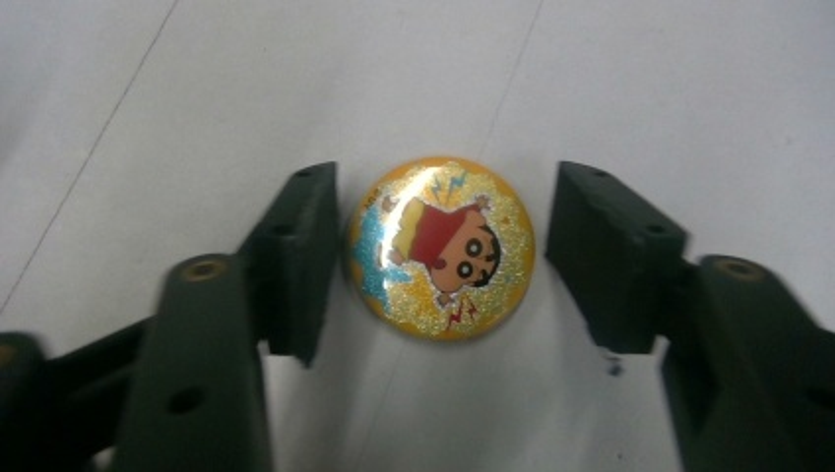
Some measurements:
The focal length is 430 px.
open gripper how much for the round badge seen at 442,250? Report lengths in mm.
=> Something like 43 mm.
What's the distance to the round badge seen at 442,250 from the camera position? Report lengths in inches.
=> The camera is 3.9 in from the round badge seen at 442,250.
